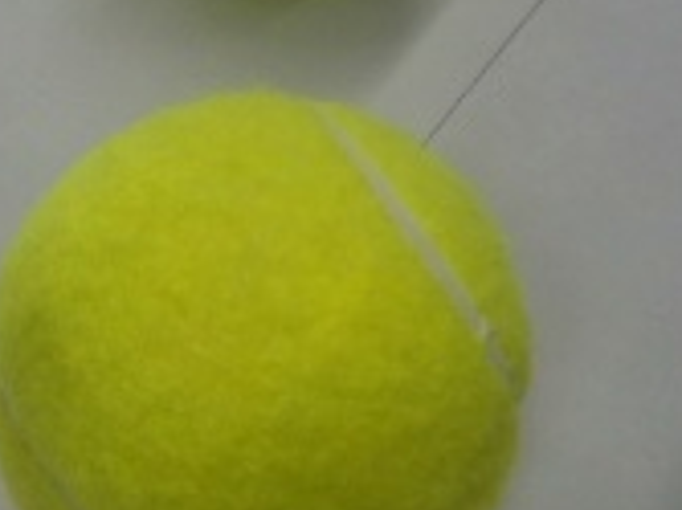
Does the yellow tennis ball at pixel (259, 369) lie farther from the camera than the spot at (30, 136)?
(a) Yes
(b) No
b
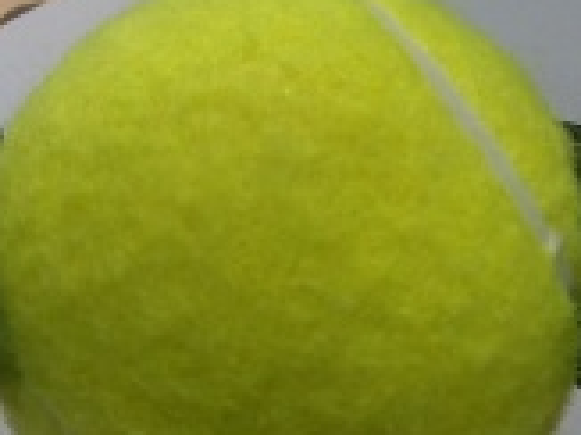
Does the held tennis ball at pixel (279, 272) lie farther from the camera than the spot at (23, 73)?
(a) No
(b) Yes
a
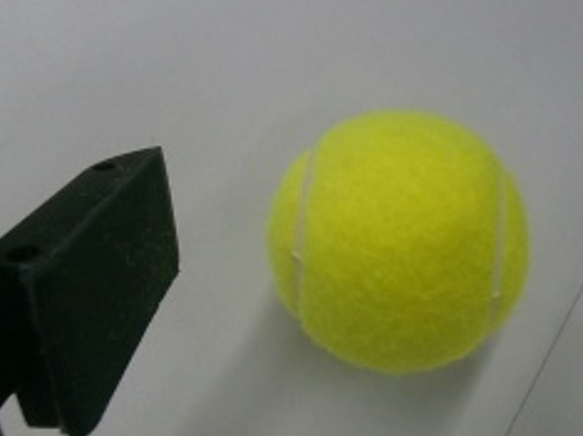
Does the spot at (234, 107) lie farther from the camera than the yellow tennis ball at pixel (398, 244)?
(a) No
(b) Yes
b
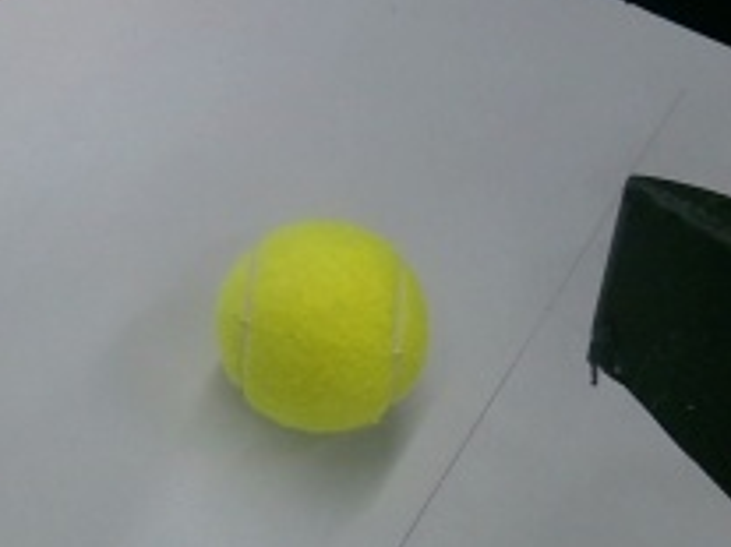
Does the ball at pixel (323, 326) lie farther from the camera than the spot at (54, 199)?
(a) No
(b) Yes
a
